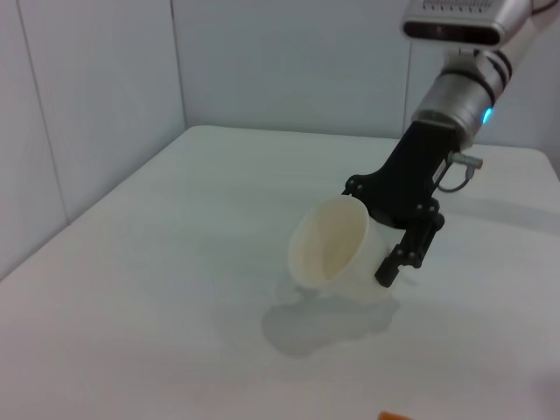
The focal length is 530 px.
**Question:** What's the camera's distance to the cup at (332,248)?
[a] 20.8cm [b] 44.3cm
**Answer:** [b]

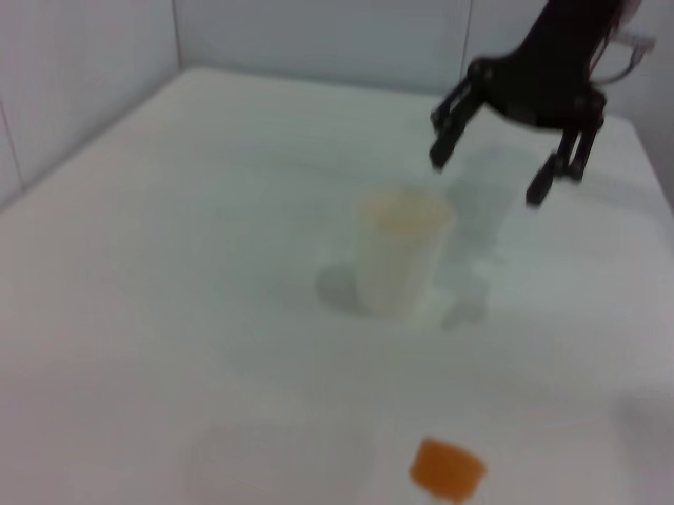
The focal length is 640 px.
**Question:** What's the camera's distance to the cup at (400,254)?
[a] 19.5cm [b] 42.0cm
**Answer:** [b]

